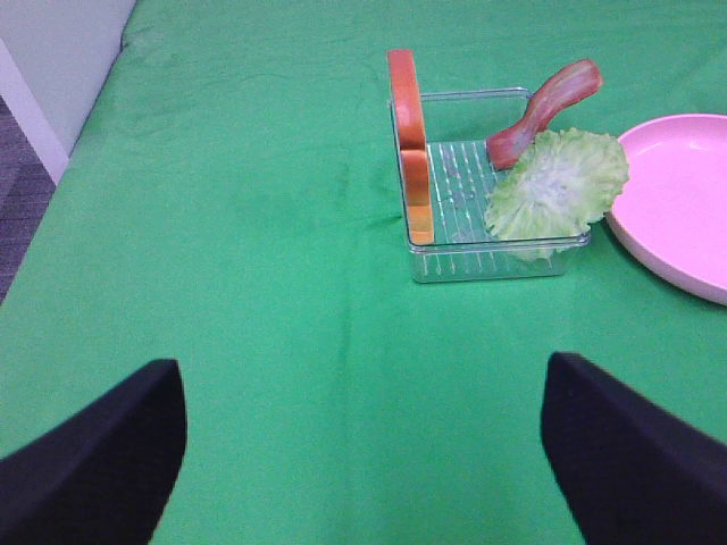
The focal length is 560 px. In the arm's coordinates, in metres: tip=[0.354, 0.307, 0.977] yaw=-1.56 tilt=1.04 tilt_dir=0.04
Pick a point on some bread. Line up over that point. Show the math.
Bread: pixel (411, 141)
Spot straight below the gripper: below the picture
Gap right in the picture ~ 0.033 m
Gap up in the picture ~ 0.240 m
Picture right, in the arm's axes = (cos(yaw), sin(yaw)) = (cos(-1.56), sin(-1.56)) = (0.011, -1.000)
Picture up, in the arm's axes = (-sin(yaw), cos(yaw)) = (1.000, 0.011)
Move = gap right * picture right + gap up * picture up = 0.033 * (0.011, -1.000) + 0.240 * (1.000, 0.011) = (0.240, -0.030) m
Goal = tip + move = (0.354, 0.307) + (0.240, -0.030) = (0.594, 0.277) m
Length of the move = sqrt(0.240**2 + (-0.030)**2) = 0.242 m
Already lined up (within 0.02 m)? 0.242 >= 0.02, so no
